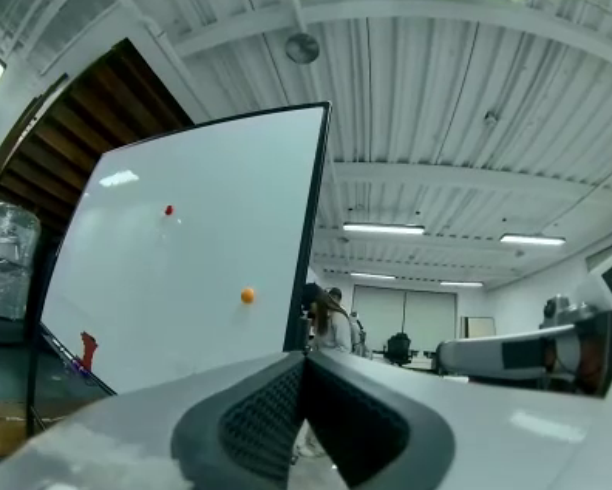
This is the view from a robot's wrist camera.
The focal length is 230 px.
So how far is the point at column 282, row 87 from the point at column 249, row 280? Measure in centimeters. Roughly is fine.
185 centimeters
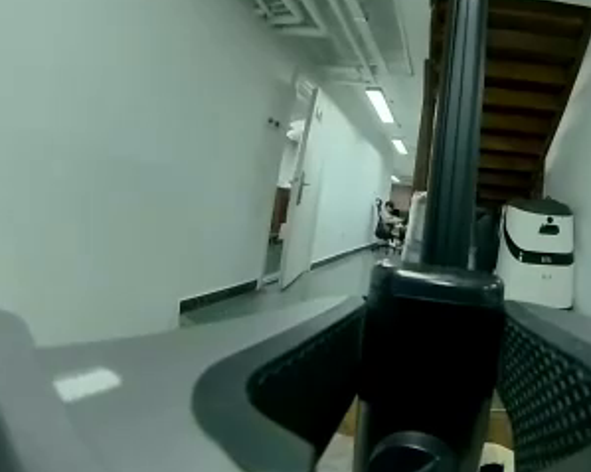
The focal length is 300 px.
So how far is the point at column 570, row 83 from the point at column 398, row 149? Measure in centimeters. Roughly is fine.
276 centimeters
